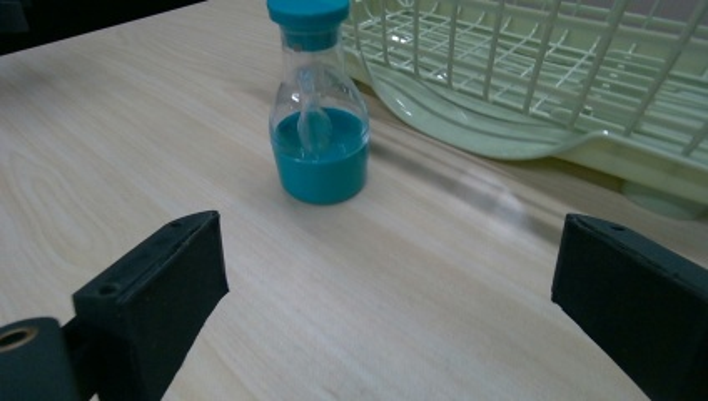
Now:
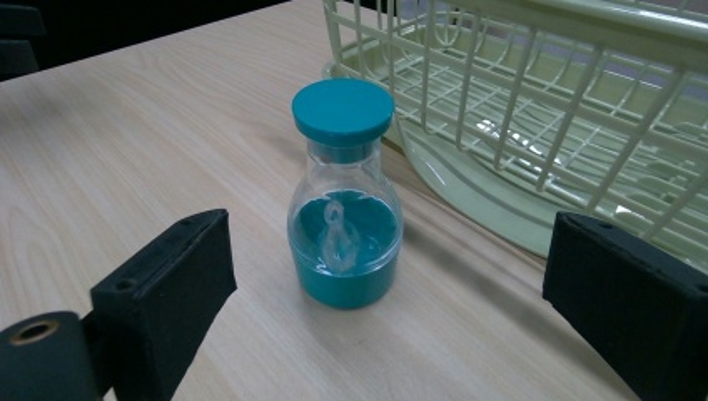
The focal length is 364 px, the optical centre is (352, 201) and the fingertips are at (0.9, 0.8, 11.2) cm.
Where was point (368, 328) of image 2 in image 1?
[344, 217]
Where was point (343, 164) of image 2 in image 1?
[312, 52]
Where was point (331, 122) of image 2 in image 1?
[299, 10]
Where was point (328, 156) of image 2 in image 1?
[299, 44]
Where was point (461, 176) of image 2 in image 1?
[425, 107]
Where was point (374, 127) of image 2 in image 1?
[337, 10]
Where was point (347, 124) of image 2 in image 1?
[313, 6]
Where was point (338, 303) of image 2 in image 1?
[317, 199]
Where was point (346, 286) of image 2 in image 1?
[323, 175]
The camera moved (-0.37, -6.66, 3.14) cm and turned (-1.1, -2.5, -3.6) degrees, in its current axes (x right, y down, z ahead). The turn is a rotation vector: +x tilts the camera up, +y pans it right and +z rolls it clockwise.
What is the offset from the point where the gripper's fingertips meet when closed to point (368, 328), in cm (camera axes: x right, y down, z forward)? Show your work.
Match in image 1: (344, 217)
Lens distortion: small
With the camera's turn undone = (344, 217) rotated by (1.1, 2.5, 3.6) degrees = (359, 210)
Parallax in y = 210 − 328 = -118 px
Pixels from centre = 210 − 201 = 9 px
Depth = (focal length × move down − pixels from centre × move ahead) / parallax = (364 × (-6.66) − 9 × 3.14) / (-118) = (-2424.24 − 28.26) / (-118) = -2452.5 / (-118) = 20.8 cm
Right of the camera = (x − centre x) × depth / focal length = (368 − 352) × 20.8 / 364 = 0.9 cm
Down from the camera = (y − centre y) × depth / focal length = (328 − 201) × 20.8 / 364 = 7.3 cm
From the fingertips = (right, down, depth) − fingertips = (0.9, 7.3, 20.8) − (0.9, 0.8, 11.2) = (0.0, 6.5, 9.6) cm
Between the fingers? no
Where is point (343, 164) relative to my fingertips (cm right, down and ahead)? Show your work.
Match in image 1: (312, 52)
Lens distortion: small
With the camera's turn undone = (312, 52) rotated by (1.1, 2.5, 3.6) degrees = (337, 43)
Parallax in y = 43 − 164 = -121 px
Pixels from centre = 43 − 201 = -158 px
Depth = (focal length × move down − pixels from centre × move ahead) / parallax = (364 × (-6.66) − (-158) × 3.14) / (-121) = (-2424.24 − (-496.12)) / (-121) = -1928.12 / (-121) = 15.9 cm
Right of the camera = (x − centre x) × depth / focal length = (343 − 352) × 15.9 / 364 = -0.4 cm
Down from the camera = (y − centre y) × depth / focal length = (164 − 201) × 15.9 / 364 = -1.6 cm
From the fingertips = (right, down, depth) − fingertips = (-0.4, -1.6, 15.9) − (0.9, 0.8, 11.2) = (-1.3, -2.4, 4.7) cm
Between the fingers? no
